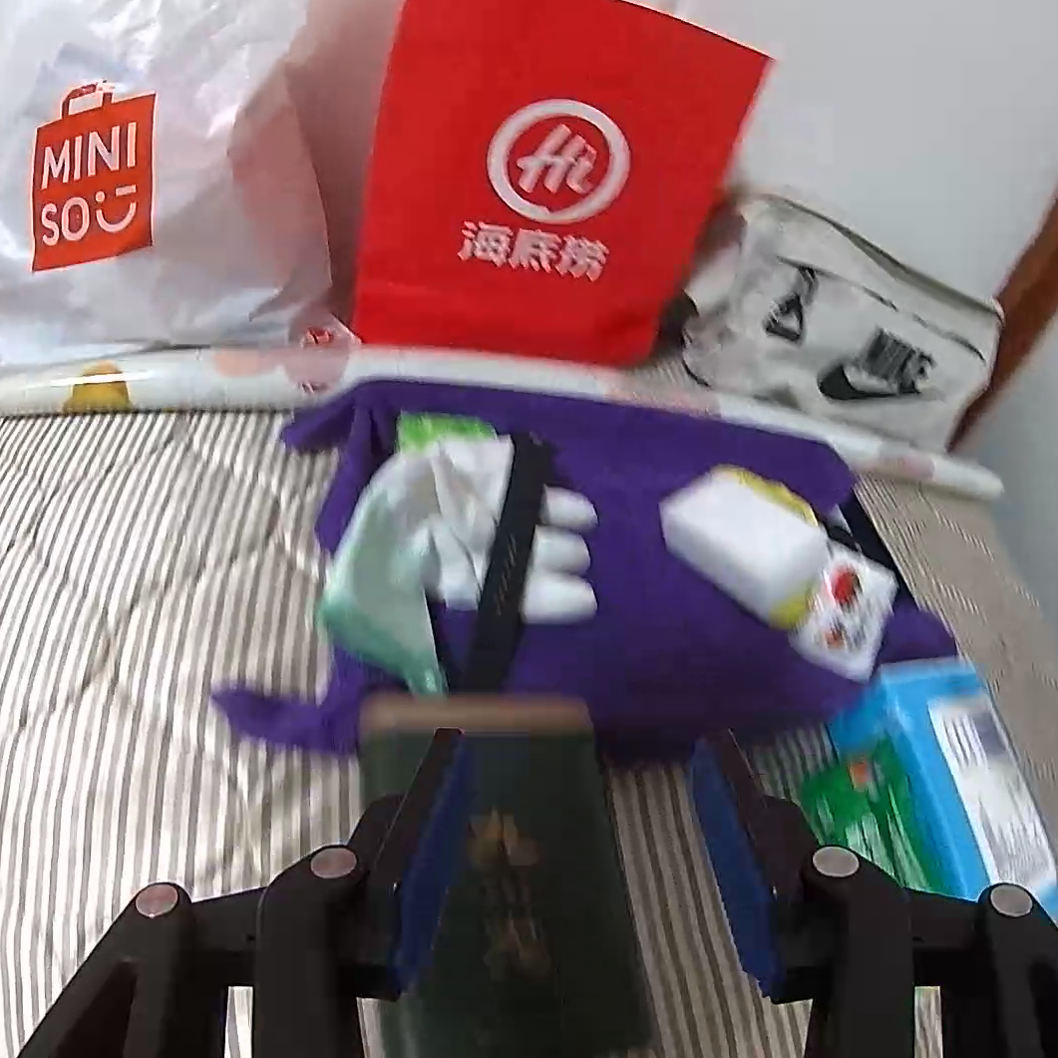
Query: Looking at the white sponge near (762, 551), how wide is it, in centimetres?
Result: 5.5 centimetres
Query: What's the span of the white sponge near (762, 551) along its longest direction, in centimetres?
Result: 9.1 centimetres
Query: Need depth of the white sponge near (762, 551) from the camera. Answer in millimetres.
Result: 294 millimetres
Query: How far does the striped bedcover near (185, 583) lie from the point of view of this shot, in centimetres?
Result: 24.9 centimetres
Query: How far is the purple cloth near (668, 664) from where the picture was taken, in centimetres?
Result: 29.9 centimetres
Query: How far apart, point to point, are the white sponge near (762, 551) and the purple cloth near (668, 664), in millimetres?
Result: 73 millimetres
